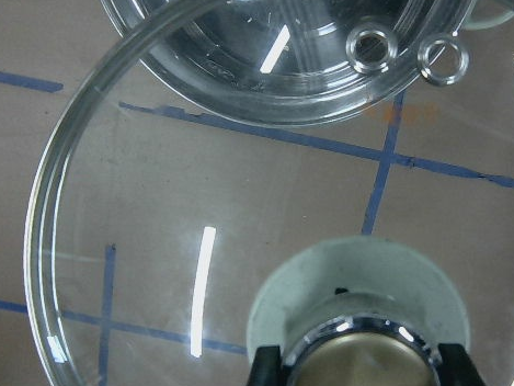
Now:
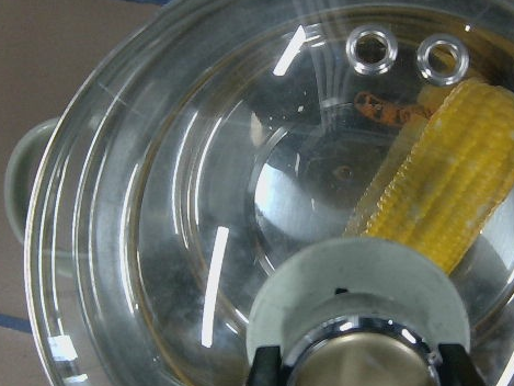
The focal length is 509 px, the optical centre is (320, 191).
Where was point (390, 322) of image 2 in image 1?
moved
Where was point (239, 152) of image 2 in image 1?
out of view
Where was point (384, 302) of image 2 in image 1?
moved
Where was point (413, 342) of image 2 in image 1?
moved
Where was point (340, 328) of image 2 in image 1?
moved
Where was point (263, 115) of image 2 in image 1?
out of view
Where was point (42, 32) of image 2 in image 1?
out of view
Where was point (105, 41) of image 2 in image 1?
out of view
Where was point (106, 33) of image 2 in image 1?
out of view
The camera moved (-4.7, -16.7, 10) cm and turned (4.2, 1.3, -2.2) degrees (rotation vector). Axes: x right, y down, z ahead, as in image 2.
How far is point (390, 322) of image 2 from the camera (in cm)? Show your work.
In image 1: it moved, so can't triangulate
Estimated depth: about 12.4 cm
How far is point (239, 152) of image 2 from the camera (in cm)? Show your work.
In image 1: out of view, so can't triangulate
Estimated depth: about 23.4 cm
